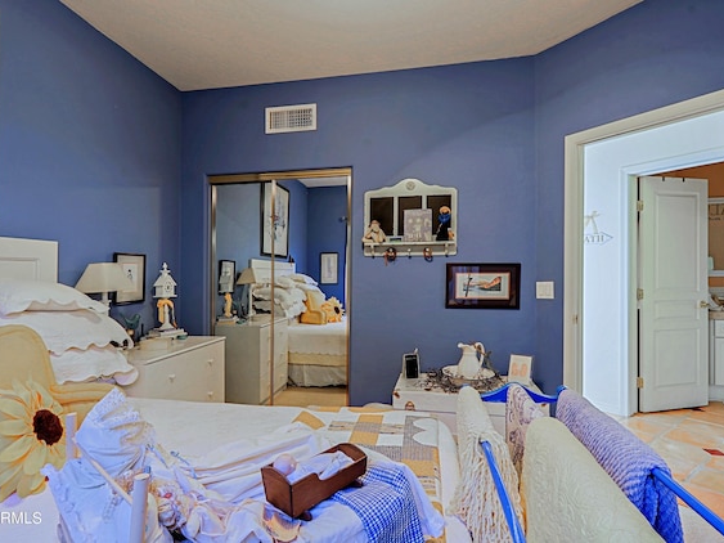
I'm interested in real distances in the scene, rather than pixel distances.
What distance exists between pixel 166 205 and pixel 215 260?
583 millimetres

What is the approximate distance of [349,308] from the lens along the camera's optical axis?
126 inches

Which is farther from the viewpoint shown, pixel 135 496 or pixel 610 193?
pixel 610 193

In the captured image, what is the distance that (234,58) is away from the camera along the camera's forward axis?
9.46ft

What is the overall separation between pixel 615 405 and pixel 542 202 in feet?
6.66

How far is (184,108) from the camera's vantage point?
3454mm

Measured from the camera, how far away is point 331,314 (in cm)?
331

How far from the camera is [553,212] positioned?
279 cm

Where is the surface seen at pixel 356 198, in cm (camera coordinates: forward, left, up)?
(318, 4, 57)

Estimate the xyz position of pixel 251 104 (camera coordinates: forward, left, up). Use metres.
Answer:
(3.33, 0.91, 1.37)

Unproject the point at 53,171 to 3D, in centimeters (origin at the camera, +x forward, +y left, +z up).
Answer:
(225, 172, 56)

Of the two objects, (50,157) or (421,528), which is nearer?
(421,528)

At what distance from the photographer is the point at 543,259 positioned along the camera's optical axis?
2.87m

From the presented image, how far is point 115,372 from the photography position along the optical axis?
1.83 metres

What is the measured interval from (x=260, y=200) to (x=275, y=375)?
4.78 ft

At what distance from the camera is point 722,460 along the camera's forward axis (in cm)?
268

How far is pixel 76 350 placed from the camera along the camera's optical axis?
1669mm

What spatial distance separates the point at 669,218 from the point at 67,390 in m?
4.49

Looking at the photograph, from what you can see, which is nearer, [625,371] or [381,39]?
[381,39]

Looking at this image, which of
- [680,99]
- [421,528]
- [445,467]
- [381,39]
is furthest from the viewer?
[381,39]

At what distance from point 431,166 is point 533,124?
0.77m

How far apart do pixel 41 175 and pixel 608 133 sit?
3249mm

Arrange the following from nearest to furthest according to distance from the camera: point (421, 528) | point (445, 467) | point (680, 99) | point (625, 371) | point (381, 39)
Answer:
point (421, 528)
point (445, 467)
point (680, 99)
point (381, 39)
point (625, 371)
